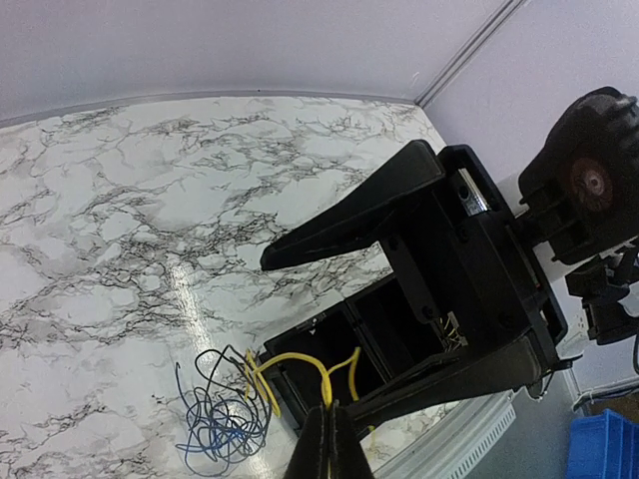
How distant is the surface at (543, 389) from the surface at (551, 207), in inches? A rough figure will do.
~31 inches.

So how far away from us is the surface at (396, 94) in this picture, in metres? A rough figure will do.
~0.89 metres.

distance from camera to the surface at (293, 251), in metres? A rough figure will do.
~0.13 metres.

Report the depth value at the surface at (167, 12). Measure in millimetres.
~402 millimetres.

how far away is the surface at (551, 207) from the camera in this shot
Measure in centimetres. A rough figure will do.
~9 centimetres.

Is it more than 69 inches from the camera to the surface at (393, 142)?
Nope.

